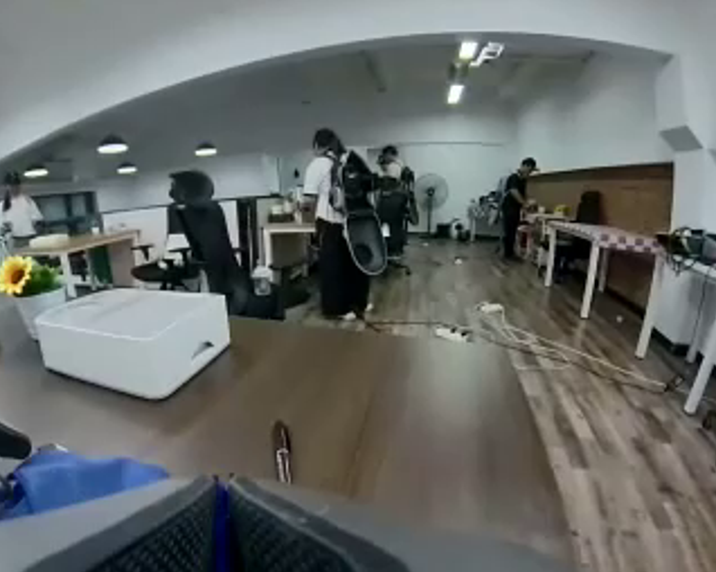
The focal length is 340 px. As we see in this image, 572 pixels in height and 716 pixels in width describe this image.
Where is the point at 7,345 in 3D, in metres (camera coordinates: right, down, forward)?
(-0.654, 0.109, 0.416)

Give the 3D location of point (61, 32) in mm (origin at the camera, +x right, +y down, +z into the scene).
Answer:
(-2907, -2982, 2340)

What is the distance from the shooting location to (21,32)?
217.3 cm

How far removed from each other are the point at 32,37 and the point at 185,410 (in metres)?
5.075

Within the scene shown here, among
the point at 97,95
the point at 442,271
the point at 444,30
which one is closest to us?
the point at 444,30

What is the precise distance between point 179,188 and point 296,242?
222.4 centimetres

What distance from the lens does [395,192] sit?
4037 mm

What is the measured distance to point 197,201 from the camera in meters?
1.429

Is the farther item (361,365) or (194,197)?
(194,197)

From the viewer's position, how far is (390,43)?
94.02 inches

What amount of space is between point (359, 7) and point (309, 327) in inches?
103.31

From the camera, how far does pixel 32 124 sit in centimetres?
275.3

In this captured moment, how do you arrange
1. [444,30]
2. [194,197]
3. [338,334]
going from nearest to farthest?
1. [338,334]
2. [194,197]
3. [444,30]

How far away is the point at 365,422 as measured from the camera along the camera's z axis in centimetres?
36.2

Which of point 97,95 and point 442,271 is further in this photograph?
point 442,271

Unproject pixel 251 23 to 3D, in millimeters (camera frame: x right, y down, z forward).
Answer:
(-680, -2119, 2308)

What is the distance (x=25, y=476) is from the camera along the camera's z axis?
5.25 inches

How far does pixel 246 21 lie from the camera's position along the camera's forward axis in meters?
2.304

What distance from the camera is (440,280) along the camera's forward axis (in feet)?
13.420

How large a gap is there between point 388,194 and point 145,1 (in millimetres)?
3200

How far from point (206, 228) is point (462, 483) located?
152.4cm

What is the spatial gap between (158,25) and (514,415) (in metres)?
3.690

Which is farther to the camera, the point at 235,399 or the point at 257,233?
the point at 257,233
